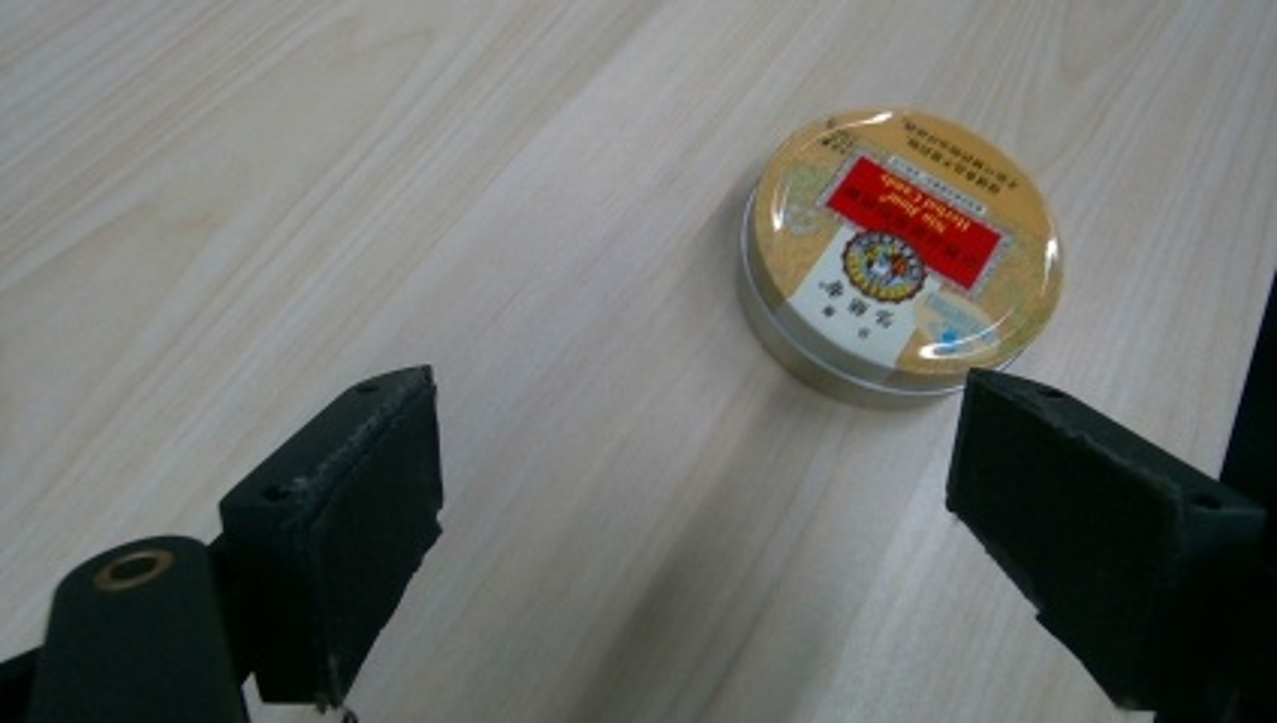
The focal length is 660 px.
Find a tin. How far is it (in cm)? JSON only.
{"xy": [899, 251], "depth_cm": 14.3}
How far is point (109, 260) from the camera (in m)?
0.158
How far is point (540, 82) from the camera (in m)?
0.186
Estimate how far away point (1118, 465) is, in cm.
6.8
